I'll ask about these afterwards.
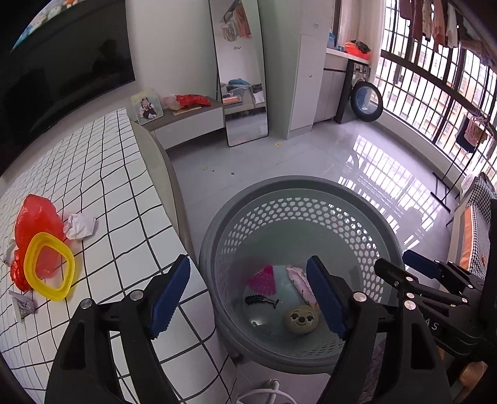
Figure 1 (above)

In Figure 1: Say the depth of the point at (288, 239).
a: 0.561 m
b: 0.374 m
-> b
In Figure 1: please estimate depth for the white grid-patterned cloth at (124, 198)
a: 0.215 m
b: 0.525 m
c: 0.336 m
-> a
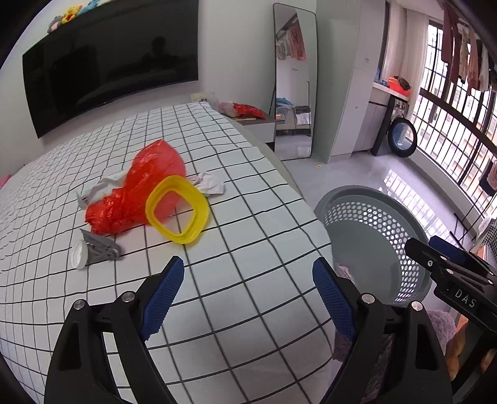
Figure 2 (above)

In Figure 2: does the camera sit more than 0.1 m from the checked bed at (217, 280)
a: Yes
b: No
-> a
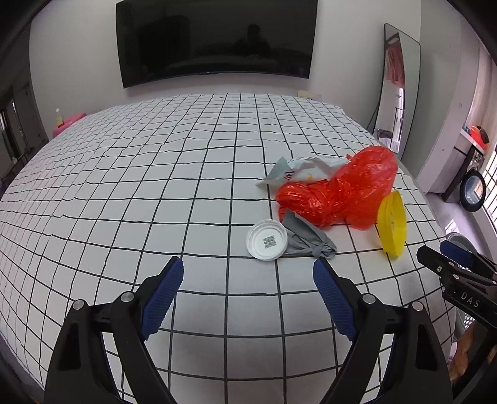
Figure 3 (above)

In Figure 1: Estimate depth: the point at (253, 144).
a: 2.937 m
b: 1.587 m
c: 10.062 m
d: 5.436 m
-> b
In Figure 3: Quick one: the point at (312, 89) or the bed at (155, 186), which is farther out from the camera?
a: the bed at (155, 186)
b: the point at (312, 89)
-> b
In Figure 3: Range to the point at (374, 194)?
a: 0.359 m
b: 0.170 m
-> b
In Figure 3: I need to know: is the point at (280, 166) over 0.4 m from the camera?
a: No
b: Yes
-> a
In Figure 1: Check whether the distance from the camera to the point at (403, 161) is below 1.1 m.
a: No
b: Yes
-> a
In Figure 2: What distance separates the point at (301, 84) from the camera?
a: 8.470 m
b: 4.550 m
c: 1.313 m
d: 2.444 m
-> c
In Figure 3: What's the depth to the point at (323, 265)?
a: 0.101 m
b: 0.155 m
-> a
